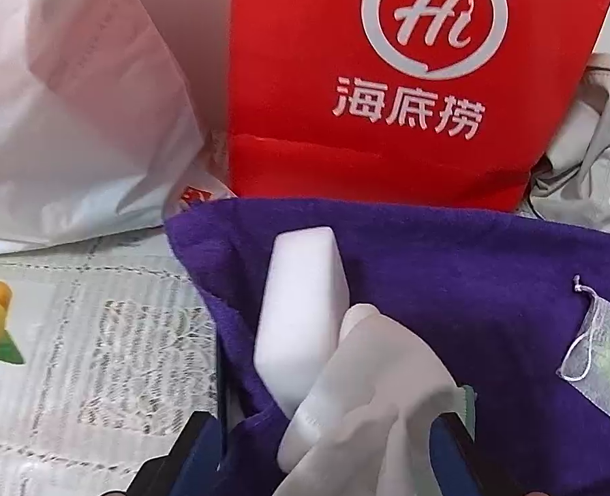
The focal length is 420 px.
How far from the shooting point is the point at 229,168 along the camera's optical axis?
0.30 metres

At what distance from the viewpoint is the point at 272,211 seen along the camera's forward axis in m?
0.24

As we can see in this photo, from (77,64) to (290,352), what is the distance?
0.16 metres

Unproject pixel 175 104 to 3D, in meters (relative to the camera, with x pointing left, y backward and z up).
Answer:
(0.080, -0.243, 0.091)

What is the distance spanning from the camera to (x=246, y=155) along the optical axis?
282 mm

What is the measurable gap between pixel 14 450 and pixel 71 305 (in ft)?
0.30

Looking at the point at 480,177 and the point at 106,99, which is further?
the point at 480,177

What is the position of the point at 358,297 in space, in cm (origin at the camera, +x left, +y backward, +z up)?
(-3.2, -24.8, -2.9)

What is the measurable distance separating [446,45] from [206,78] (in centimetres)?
16.1

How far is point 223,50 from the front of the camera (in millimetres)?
272

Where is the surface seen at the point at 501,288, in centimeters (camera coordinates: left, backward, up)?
(-13.7, -27.1, -2.6)

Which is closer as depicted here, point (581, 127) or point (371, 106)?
point (371, 106)

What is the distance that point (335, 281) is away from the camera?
0.614 feet

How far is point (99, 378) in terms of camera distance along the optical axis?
19.4 cm

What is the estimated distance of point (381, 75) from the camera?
234 millimetres

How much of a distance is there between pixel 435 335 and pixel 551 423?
9.2 centimetres

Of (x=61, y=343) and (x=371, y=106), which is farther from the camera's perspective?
(x=371, y=106)

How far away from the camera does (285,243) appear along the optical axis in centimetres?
20.7

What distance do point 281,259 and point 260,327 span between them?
38mm

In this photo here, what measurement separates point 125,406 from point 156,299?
0.07m

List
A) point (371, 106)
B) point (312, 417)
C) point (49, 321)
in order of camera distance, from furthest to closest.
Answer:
point (371, 106) > point (49, 321) > point (312, 417)

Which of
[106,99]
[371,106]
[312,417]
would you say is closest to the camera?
[312,417]

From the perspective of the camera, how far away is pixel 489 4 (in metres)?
0.20
